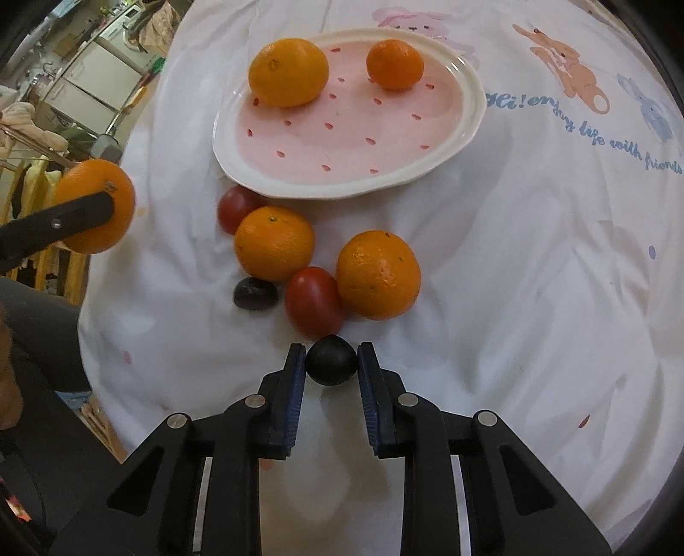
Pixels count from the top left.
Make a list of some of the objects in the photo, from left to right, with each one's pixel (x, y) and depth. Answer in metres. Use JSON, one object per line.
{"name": "red tomato", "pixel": [239, 201], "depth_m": 0.149}
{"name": "red tomato", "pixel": [313, 304], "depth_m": 0.127}
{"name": "pink white oval plate", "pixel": [358, 137], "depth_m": 0.161}

